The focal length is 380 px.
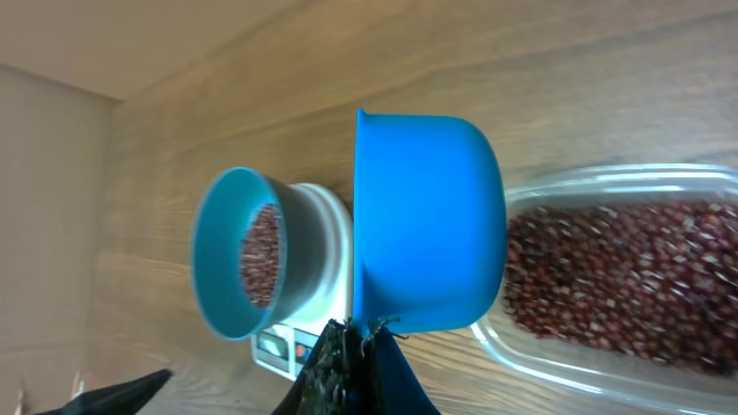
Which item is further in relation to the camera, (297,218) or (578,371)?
(297,218)

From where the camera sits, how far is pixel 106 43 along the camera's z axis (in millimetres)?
661

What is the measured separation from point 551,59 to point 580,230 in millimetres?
145

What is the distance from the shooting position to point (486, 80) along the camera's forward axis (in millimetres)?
327

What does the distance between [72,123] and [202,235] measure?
796 millimetres

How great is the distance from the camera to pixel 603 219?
22.3 centimetres

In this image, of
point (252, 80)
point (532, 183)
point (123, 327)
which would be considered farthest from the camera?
point (123, 327)

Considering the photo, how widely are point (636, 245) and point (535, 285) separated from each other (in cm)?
6.2

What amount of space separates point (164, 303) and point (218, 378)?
0.712ft

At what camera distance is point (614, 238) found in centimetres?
21.9

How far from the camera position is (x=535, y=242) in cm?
24.9

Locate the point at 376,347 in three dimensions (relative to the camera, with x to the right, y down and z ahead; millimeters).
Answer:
(2, 28, 77)

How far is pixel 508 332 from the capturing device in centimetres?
29.4

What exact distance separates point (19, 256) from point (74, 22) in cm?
60.3

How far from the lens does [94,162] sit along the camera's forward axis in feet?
3.18

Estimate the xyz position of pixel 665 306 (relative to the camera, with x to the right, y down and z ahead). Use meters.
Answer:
(0.162, 0.054, 0.204)

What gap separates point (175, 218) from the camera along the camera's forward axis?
0.68 meters

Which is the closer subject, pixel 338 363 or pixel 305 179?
pixel 338 363

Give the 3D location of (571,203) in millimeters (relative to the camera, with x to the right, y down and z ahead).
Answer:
(130, -3, 241)

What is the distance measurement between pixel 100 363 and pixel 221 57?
739 millimetres

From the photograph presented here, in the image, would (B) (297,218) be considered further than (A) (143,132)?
No

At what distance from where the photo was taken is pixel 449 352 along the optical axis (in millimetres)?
323

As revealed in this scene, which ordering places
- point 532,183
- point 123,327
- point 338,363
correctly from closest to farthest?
point 338,363 < point 532,183 < point 123,327
